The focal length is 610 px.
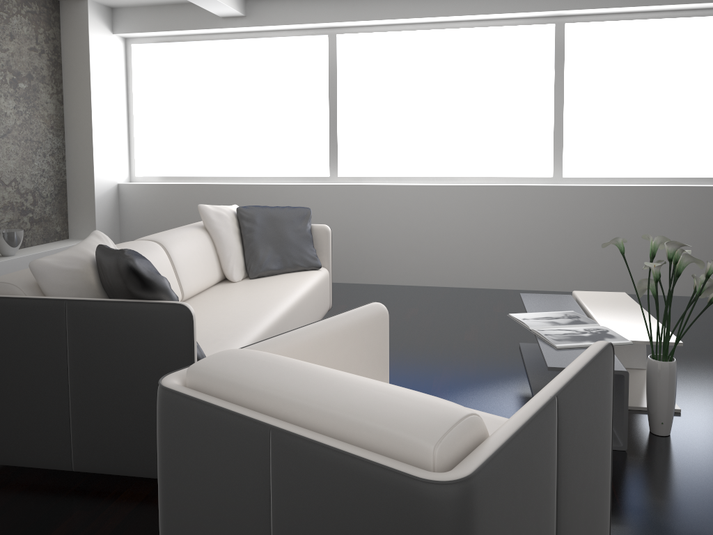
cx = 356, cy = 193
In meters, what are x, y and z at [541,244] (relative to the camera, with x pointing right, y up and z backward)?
(1.52, -0.41, -5.04)

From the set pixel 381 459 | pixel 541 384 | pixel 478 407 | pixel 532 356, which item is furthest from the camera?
pixel 532 356

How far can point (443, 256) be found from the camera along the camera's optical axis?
5.21 metres

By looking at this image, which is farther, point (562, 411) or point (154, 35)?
point (154, 35)

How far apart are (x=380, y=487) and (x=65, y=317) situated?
60.3 inches

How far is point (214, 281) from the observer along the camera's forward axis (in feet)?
11.9

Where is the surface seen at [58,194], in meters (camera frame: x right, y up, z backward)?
(-2.63, 0.00, -5.42)

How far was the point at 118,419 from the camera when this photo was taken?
209cm

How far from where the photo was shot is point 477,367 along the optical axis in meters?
3.28

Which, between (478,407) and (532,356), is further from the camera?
(532,356)

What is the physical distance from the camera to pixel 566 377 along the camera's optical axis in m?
1.34

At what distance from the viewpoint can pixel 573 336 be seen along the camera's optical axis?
2723 mm

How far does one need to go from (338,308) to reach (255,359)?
3222 mm

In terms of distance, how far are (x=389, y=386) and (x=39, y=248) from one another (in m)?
4.66

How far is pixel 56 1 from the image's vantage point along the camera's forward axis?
5371 millimetres

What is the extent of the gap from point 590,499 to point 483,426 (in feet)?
1.87

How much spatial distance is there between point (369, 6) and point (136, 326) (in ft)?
12.6

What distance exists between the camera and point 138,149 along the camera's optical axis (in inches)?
238

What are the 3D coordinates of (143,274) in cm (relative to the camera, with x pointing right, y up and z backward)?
(-71, -27, -203)

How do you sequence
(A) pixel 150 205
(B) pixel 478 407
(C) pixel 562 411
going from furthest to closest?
(A) pixel 150 205 > (B) pixel 478 407 > (C) pixel 562 411

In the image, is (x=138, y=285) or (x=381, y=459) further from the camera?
(x=138, y=285)

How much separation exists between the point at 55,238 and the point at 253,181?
5.86 feet

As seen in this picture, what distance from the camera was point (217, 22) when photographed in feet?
18.0
